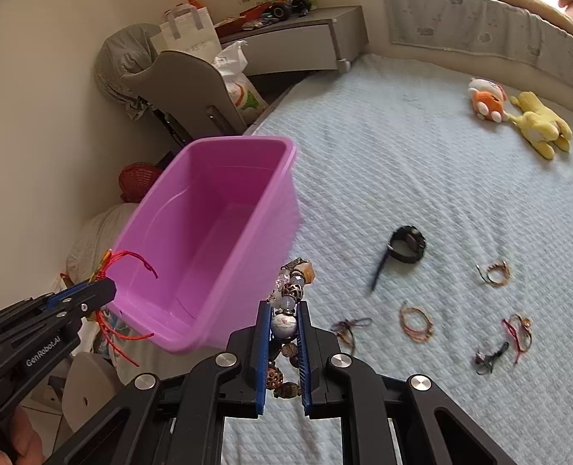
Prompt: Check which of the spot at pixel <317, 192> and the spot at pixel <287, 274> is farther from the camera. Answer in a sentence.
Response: The spot at pixel <317, 192> is the farther one.

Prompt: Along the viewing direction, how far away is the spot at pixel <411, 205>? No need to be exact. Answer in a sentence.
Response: Its depth is about 486 millimetres.

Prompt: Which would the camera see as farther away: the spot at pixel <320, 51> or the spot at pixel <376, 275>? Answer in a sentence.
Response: The more distant is the spot at pixel <320, 51>.

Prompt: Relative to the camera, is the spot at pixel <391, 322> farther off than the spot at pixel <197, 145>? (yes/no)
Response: no

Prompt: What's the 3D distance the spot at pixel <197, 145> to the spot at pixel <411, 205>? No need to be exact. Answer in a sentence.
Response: The distance is about 448 millimetres.

